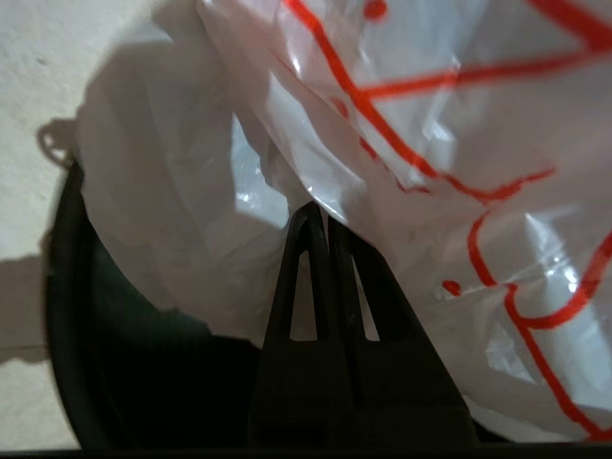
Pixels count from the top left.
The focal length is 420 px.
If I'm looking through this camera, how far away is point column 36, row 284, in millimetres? Roughly 374 millimetres from the viewpoint.
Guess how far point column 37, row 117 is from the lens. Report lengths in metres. Maybe 0.353 metres.
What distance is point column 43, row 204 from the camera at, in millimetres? The camera is 366 millimetres from point column 43, row 204.
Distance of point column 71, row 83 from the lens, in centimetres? About 35.8 centimetres.
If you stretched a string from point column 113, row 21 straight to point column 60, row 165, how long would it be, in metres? They're about 0.136 metres apart.
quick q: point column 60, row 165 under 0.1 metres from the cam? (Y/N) N
